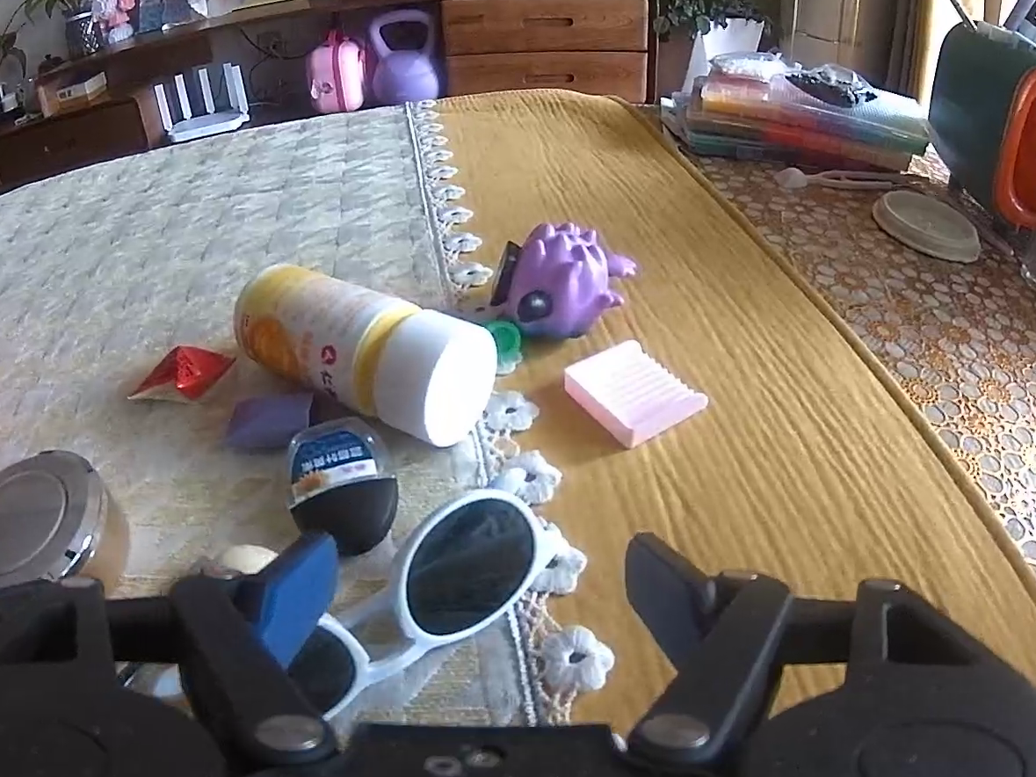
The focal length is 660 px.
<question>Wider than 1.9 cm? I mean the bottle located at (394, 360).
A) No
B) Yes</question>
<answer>B</answer>
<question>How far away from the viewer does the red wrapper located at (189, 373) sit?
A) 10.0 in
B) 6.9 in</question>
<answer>A</answer>
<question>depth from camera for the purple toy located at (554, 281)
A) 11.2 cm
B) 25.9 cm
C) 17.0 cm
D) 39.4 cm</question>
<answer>B</answer>
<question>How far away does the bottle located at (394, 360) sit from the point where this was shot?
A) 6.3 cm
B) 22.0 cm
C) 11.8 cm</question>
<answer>B</answer>
